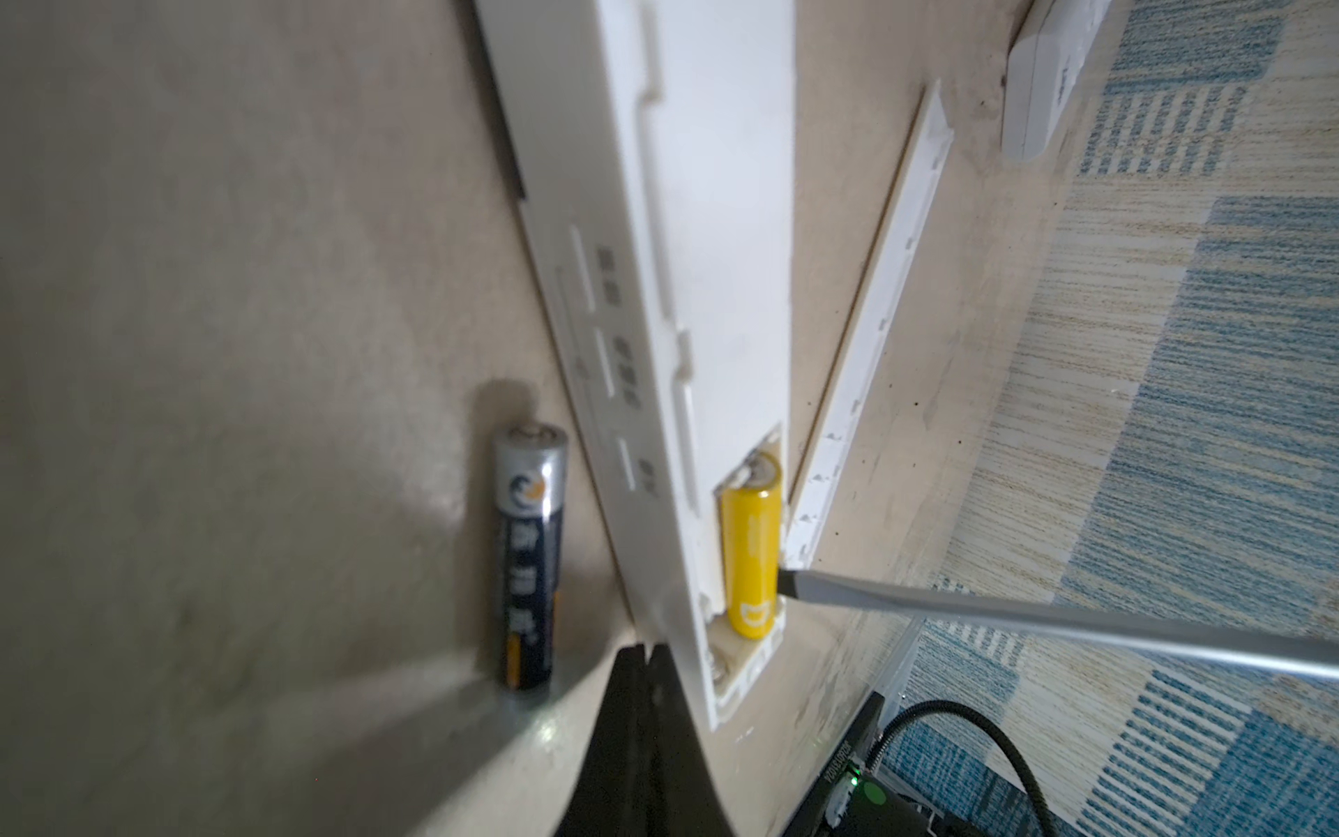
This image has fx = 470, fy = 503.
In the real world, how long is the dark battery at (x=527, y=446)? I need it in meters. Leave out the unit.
0.039
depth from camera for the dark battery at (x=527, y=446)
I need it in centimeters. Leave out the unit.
6.2
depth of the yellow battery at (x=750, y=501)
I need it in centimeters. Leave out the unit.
8.0
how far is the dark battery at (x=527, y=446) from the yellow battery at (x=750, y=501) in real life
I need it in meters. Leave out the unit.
0.039
